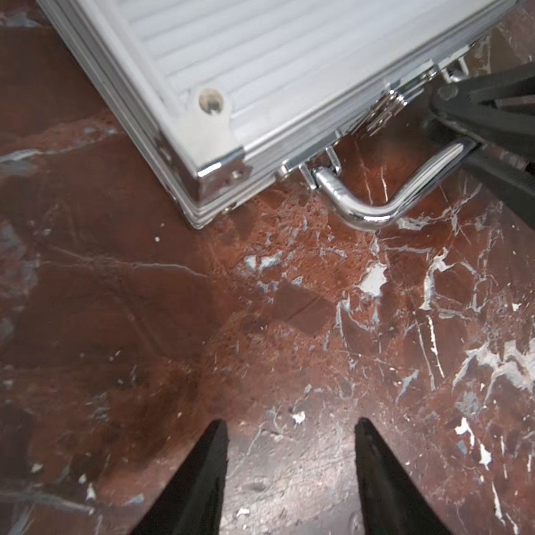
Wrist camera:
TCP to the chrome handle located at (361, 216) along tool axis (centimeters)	6.0
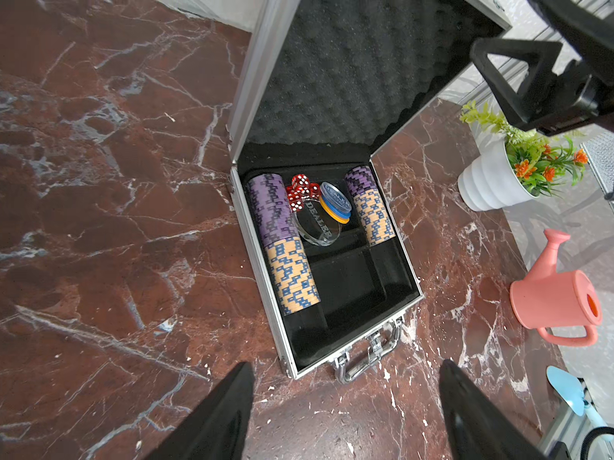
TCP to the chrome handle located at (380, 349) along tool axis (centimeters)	15.7
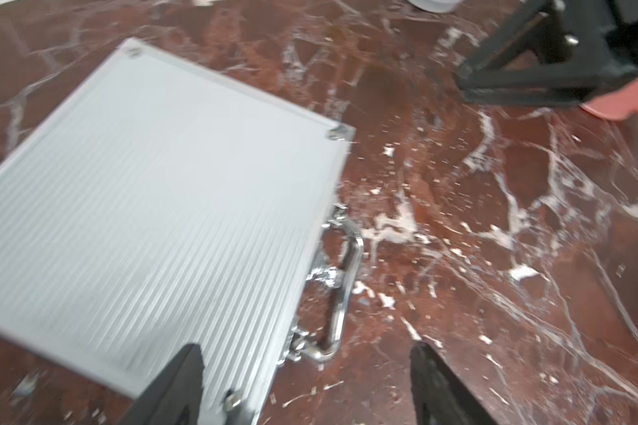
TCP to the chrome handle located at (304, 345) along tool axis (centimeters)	9.9
